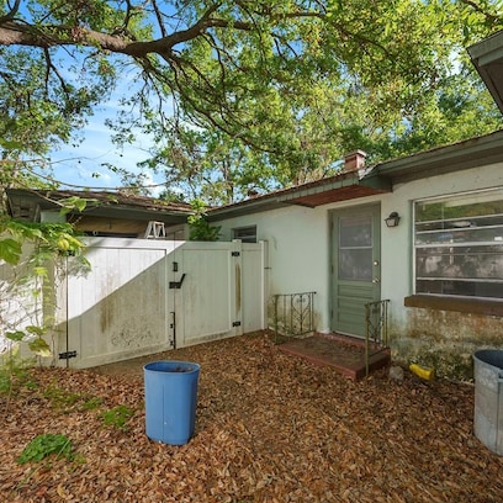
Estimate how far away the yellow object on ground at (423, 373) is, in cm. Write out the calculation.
Edges: (408, 368), (434, 377)
True size ≈ 37.2 cm
Size in pixels = sqrt((434 - 408)^2 + (377 - 368)^2) = 28 px
Focal length ≈ 310 px
Depth = focal length * true size / size in pixels = 310 * 37.2 / 28 = 411.9 cm
